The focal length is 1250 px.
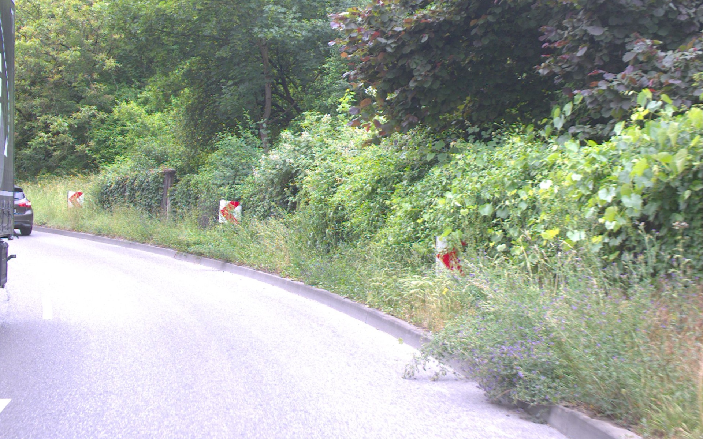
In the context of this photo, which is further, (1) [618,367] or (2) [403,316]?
(2) [403,316]

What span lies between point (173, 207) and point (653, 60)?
76.0ft

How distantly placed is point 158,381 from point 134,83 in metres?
40.5

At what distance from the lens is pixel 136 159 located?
3979 cm

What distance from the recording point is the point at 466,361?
966 centimetres

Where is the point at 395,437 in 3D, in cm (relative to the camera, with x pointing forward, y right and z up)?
(816, 30, -144)

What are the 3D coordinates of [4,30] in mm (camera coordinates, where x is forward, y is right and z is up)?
(13425, -3685, 1961)

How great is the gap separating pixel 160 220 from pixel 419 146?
15.4 m

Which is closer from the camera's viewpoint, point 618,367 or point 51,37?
point 618,367

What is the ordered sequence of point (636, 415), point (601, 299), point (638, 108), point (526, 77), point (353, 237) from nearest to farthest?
1. point (636, 415)
2. point (601, 299)
3. point (638, 108)
4. point (526, 77)
5. point (353, 237)

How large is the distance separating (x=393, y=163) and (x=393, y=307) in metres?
4.10

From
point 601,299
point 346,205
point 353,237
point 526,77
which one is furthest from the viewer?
point 353,237

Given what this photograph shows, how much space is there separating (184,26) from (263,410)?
887 inches

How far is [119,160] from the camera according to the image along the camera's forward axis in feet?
155

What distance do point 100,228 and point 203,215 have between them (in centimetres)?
550

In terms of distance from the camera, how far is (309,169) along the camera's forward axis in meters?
23.0

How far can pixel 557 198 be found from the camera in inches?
478

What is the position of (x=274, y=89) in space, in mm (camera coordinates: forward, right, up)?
(32766, -1944, 3270)

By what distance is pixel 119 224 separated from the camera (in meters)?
34.8

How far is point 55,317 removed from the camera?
15766mm

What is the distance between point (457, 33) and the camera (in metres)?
15.6

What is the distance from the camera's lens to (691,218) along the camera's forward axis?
967cm

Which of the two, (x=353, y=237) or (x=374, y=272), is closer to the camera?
(x=374, y=272)
